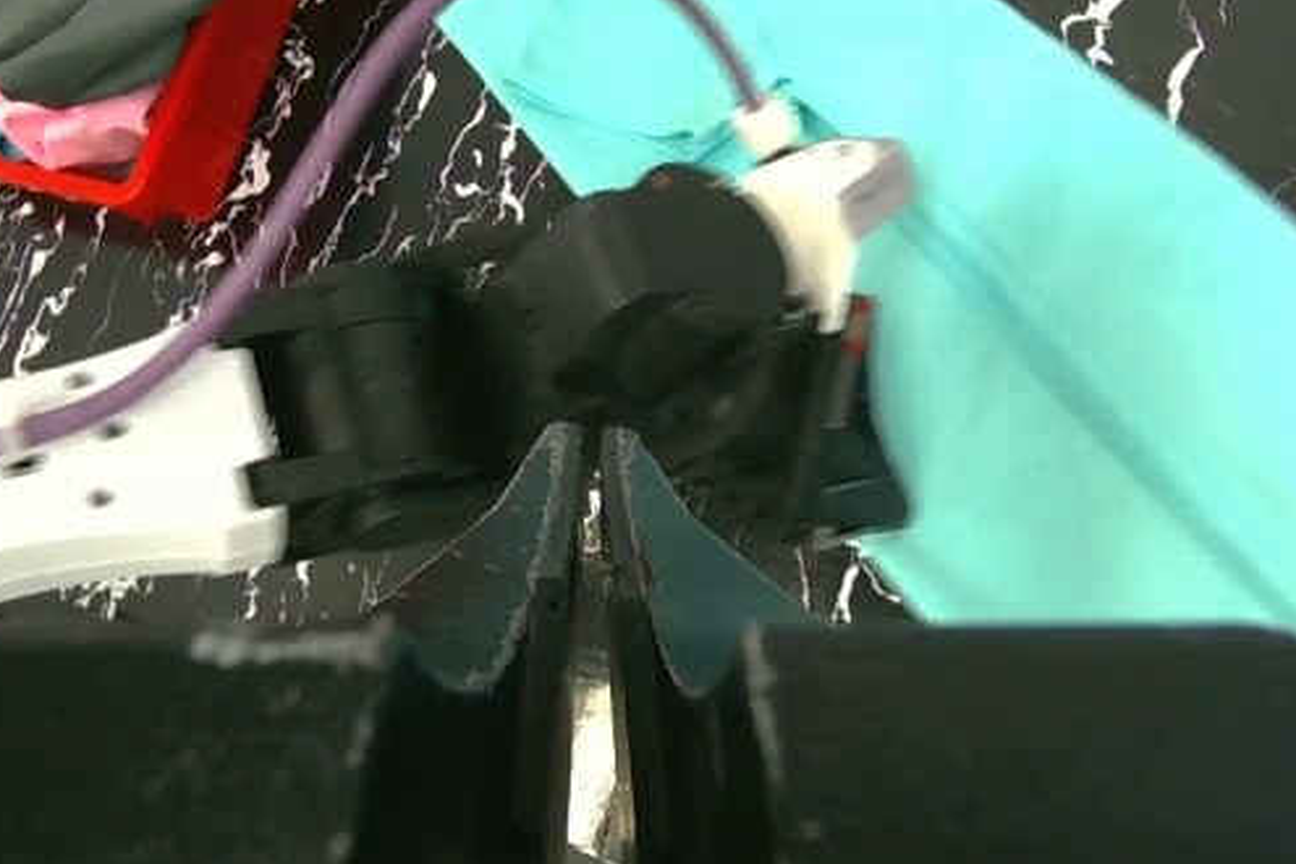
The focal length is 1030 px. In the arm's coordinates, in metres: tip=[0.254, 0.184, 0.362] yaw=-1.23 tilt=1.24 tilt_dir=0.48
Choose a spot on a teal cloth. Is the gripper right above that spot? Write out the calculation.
Teal cloth: at (1150, 399)
Going straight down, the gripper lands at: (892, 608)
Offset right in the image ≈ 0.116 m
Offset up in the image ≈ 0.081 m
Image right, in the arm's axes = (cos(yaw), sin(yaw)) = (cos(-1.23), sin(-1.23)) = (0.334, -0.942)
Image up, in the arm's axes = (-sin(yaw), cos(yaw)) = (0.942, 0.334)
Move = offset right × image right + offset up × image up = 0.116 × (0.334, -0.942) + 0.081 × (0.942, 0.334) = (0.115, -0.082) m
New position = tip + move = (0.254, 0.184) + (0.115, -0.082) = (0.369, 0.102) m
Distance to move = √(0.115² + (-0.082)²) = 0.141 m
Lined up (within 0.02 m)? 0.141 ≥ 0.02, so no
